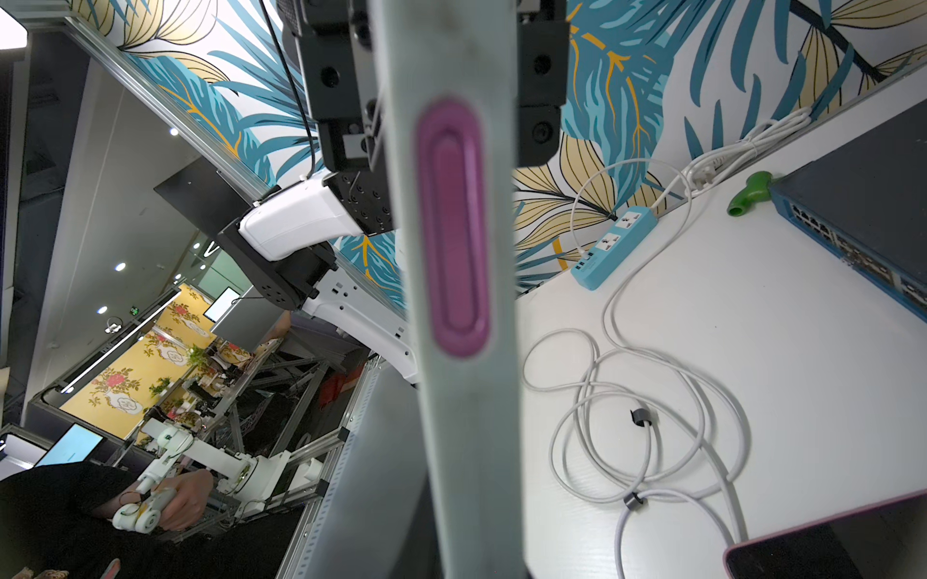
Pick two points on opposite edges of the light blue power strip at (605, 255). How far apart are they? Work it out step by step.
Real size ≈ 16.4 cm
Edge pixels: (579, 283), (649, 209)
Size in pixels = √((649 − 579)² + (283 − 209)²) = 102 px
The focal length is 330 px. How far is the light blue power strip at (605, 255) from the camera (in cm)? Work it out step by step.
Depth = focal length × real size / size in pixels = 330 × 16.4 / 102 = 53.1 cm
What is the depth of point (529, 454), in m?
0.46
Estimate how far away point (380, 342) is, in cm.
45.4
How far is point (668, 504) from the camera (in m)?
0.31
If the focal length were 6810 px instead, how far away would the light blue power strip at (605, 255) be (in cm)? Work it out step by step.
Depth = focal length × real size / size in pixels = 6810 × 16.4 / 102 = 1094.9 cm
